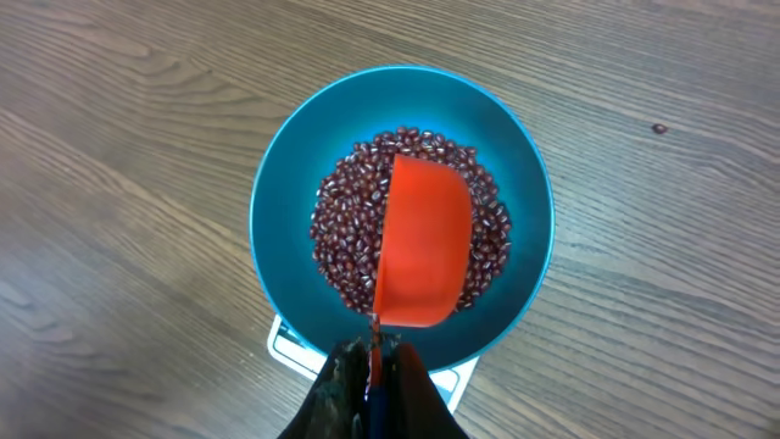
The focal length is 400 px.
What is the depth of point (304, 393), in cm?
32.4
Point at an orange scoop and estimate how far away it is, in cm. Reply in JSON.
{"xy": [427, 232], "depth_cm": 11.5}
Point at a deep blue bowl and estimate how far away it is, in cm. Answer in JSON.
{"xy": [388, 96], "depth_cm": 24.1}
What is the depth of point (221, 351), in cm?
34.4
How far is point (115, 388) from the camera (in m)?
0.369
